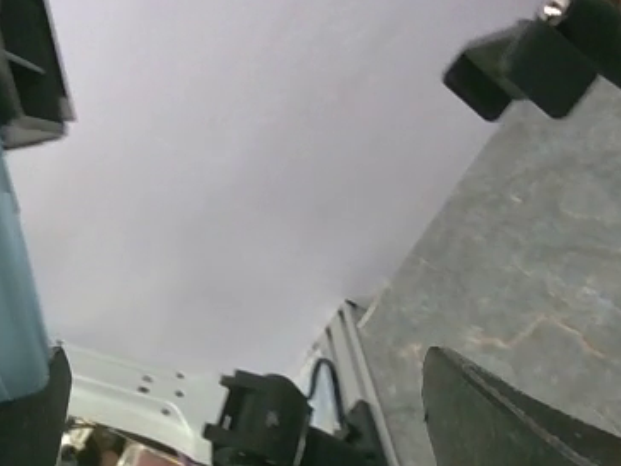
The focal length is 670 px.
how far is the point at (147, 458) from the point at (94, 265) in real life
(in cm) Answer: 26.7 cm.
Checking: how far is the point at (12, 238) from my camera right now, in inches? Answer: 3.5 in.
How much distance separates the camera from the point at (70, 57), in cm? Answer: 74.5 cm.
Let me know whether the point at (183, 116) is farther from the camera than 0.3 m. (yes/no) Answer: Yes.
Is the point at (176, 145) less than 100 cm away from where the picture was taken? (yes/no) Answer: Yes.
